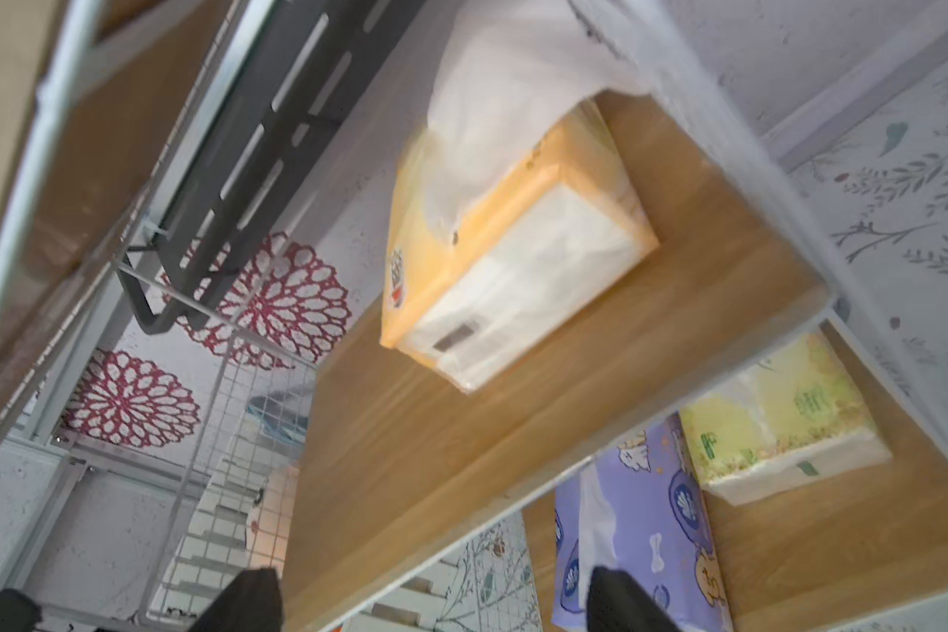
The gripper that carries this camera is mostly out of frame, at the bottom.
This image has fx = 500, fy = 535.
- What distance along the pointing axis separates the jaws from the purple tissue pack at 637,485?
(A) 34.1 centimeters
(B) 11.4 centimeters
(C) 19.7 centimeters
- C
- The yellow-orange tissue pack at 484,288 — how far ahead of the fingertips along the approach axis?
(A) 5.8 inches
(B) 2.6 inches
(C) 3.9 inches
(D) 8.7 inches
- C
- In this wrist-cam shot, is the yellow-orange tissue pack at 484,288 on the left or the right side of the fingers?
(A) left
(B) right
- B
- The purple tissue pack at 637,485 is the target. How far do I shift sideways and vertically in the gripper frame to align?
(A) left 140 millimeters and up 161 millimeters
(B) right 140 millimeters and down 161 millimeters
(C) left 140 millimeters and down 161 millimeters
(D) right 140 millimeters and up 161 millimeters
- B
